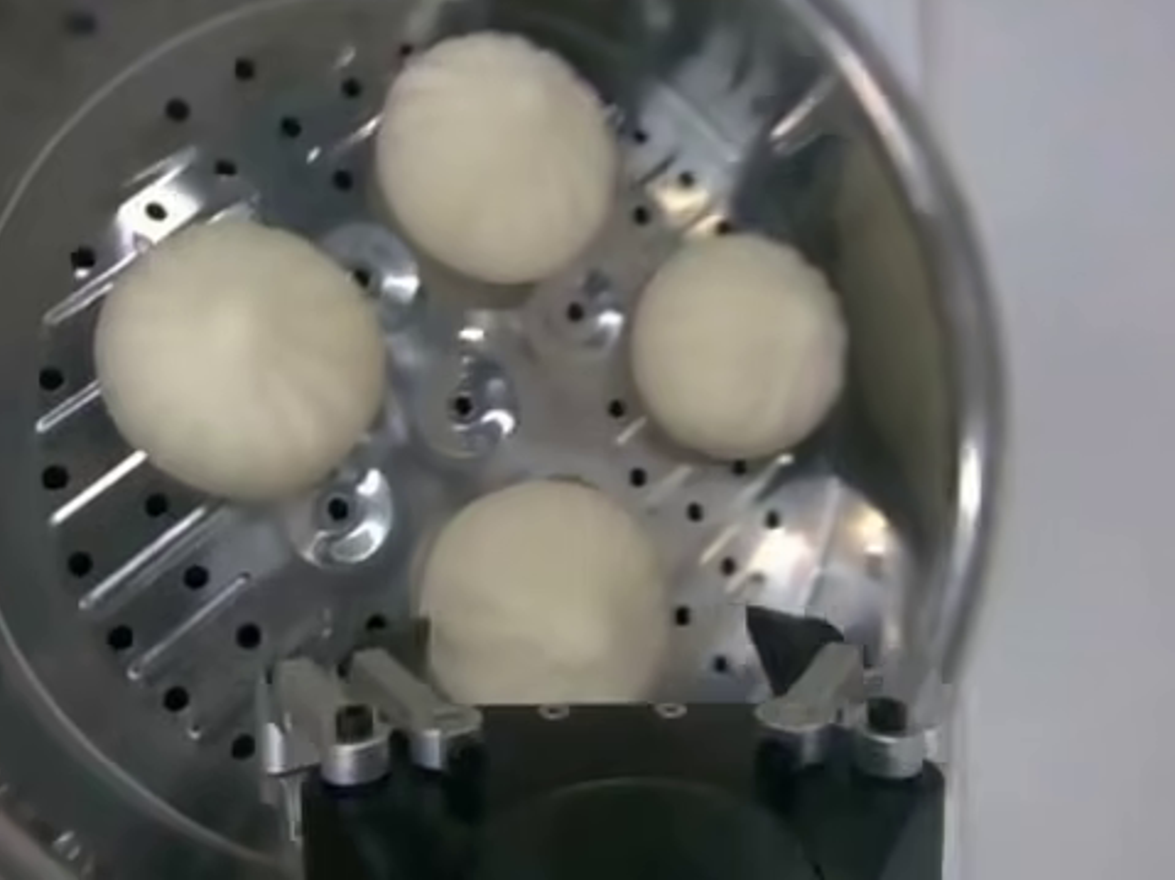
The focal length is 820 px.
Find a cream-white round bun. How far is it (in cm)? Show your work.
Pixel: (241, 351)
Edges: (131, 273), (350, 447)
Size in pixels = √((350 - 131)² + (447 - 273)²) = 280 px
True size ≈ 6.9 cm
Distance from the camera = focal length · true size / size in pixels = 820 · 6.9 / 280 = 20.2 cm
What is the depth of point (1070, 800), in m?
0.355
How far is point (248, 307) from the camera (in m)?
0.201
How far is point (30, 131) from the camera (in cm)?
22.8
